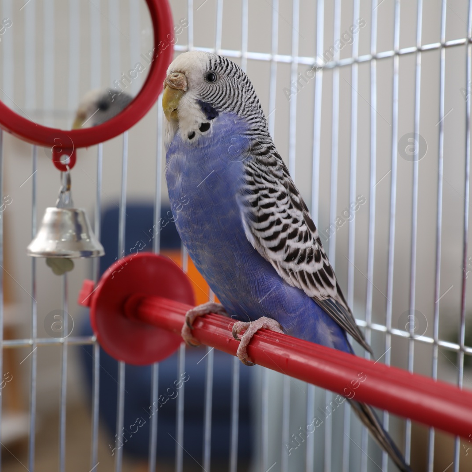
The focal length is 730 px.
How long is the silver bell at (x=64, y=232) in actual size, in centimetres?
approximately 3.7 cm

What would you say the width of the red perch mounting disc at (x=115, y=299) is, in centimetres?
approximately 4.4 cm

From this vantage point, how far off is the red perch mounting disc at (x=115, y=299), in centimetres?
approximately 29.7 cm

